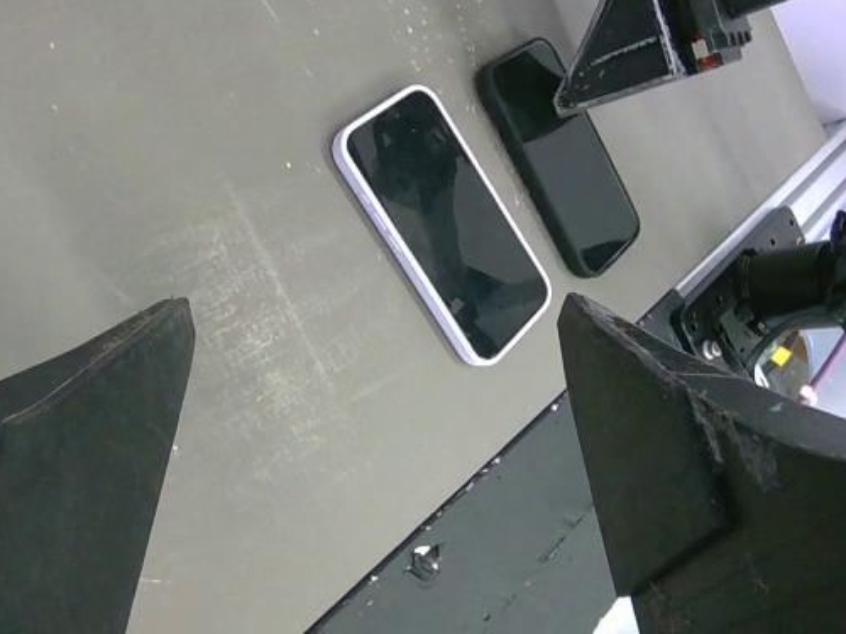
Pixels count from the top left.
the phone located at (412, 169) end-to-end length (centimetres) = 15
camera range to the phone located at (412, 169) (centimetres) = 36
